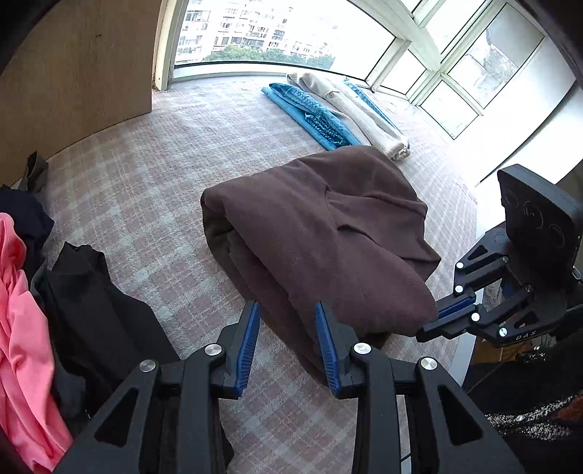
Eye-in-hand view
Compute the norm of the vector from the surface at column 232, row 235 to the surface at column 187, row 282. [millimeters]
50 mm
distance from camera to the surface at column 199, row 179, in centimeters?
20.2 cm
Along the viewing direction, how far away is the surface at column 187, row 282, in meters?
0.154 m
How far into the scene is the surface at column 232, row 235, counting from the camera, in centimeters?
15.8 cm
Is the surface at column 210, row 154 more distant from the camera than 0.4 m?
no
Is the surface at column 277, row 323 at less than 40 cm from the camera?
yes
